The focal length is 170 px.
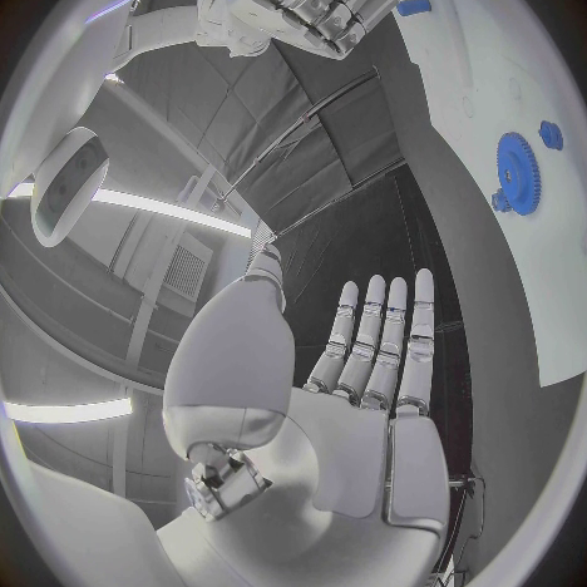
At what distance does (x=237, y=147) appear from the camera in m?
0.992

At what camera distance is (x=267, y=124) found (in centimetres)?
88.1

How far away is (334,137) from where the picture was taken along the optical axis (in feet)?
3.084

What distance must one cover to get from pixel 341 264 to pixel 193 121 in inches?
51.11

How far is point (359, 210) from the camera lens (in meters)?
1.022

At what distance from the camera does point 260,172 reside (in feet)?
3.568

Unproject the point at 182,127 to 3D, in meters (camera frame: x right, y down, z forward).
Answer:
(-0.805, -0.957, 0.836)

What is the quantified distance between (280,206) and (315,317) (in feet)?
2.505

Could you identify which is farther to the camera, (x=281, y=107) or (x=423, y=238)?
(x=281, y=107)

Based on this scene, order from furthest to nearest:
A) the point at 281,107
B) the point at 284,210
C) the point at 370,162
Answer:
the point at 284,210
the point at 370,162
the point at 281,107

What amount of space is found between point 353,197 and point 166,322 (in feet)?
5.272

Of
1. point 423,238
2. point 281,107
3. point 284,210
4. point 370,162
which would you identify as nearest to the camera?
point 423,238

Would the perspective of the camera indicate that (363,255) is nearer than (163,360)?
Yes

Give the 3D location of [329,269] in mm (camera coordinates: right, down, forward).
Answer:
(227, -125, 1053)

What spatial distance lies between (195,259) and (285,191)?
1028 millimetres

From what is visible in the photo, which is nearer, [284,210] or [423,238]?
[423,238]

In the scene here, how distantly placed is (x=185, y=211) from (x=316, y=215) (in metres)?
1.113

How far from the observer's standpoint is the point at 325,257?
1.097 meters

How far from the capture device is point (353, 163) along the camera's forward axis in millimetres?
1052

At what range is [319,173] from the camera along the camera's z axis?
1083mm

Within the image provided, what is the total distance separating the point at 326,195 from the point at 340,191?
0.357ft

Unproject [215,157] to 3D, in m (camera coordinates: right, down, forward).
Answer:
(-0.593, -0.819, 1.036)

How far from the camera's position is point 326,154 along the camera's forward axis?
98.9 centimetres
